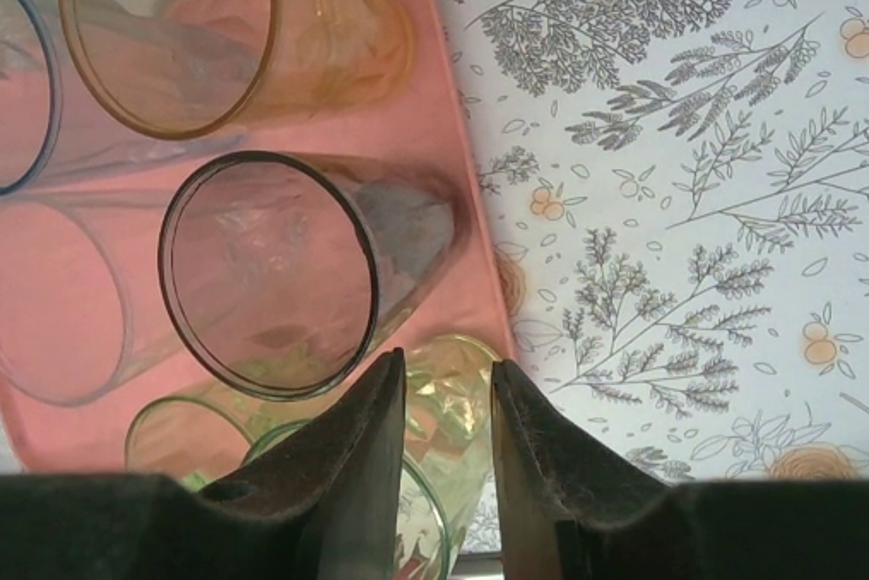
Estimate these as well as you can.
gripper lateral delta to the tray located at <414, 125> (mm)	left 19
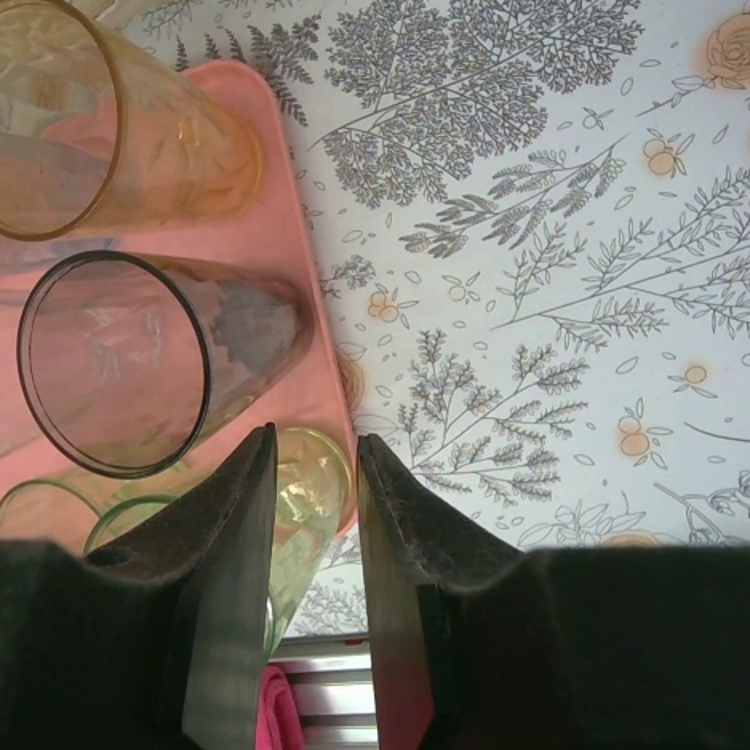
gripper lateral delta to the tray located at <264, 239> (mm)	left 31
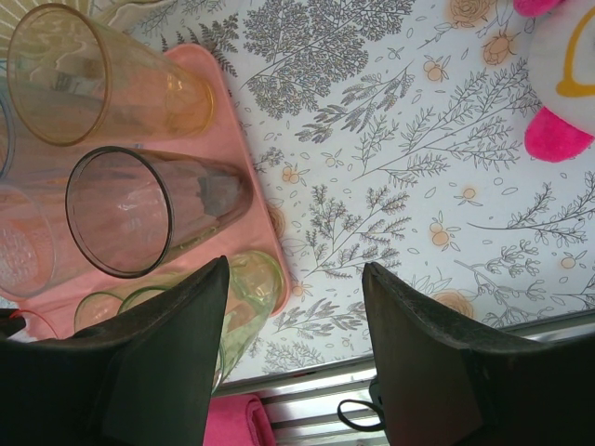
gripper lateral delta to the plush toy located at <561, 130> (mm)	right 169
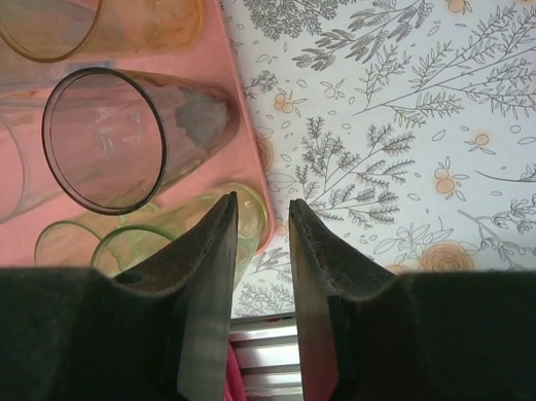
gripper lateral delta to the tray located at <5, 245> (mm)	left 302
